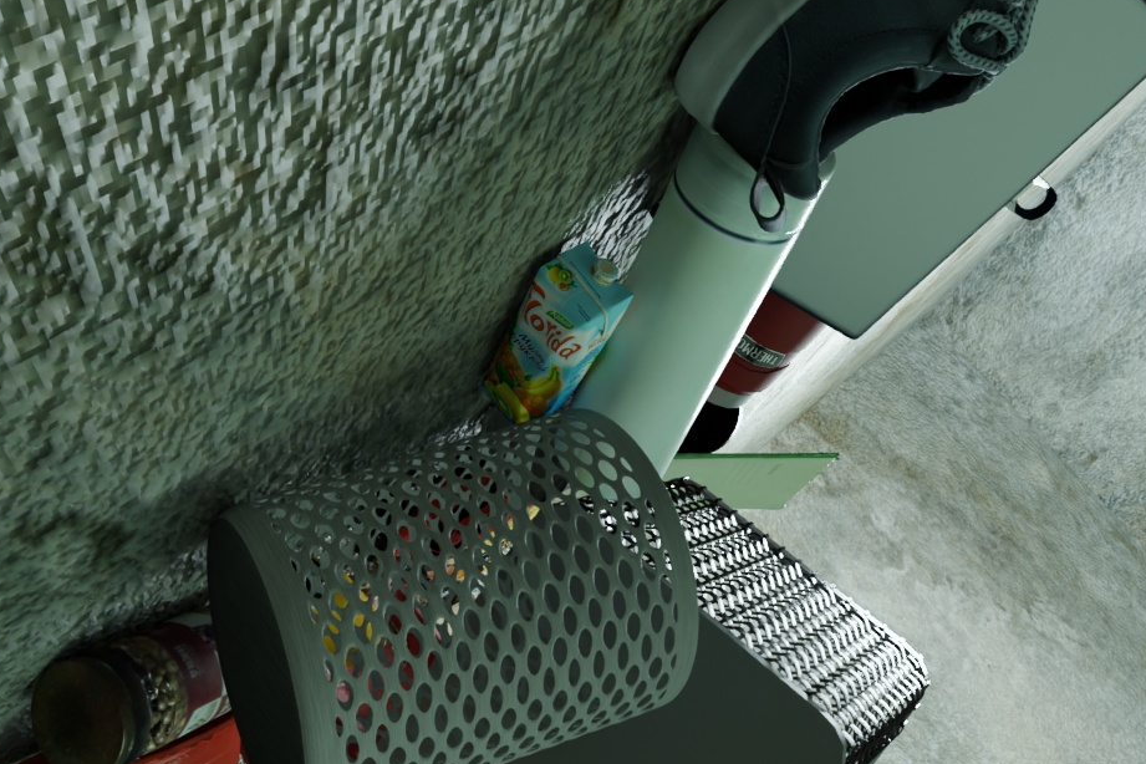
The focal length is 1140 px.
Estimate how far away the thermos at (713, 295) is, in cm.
57.6
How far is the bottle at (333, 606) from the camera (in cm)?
70.0
